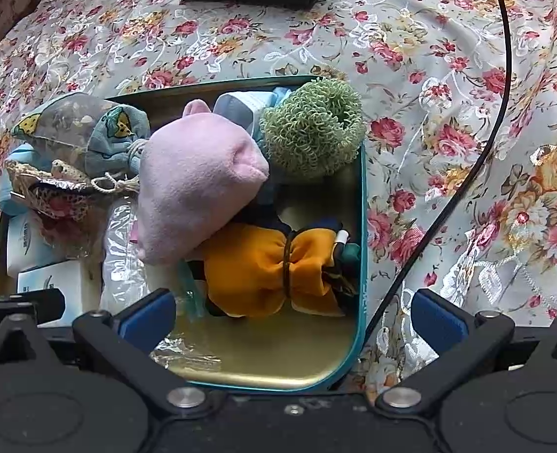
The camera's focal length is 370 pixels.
How far does the camera sit from the point at (102,216)?
Options: 23.0 cm | 39.9 cm
Answer:
23.0 cm
Please tell me the depth of the point at (373,375) as seen from the camera.
Options: 40.6 cm | 19.1 cm | 27.9 cm
Answer:
19.1 cm
distance from camera to the point at (469,70)?
Options: 91.6 cm | 24.7 cm | 47.6 cm
Answer:
24.7 cm
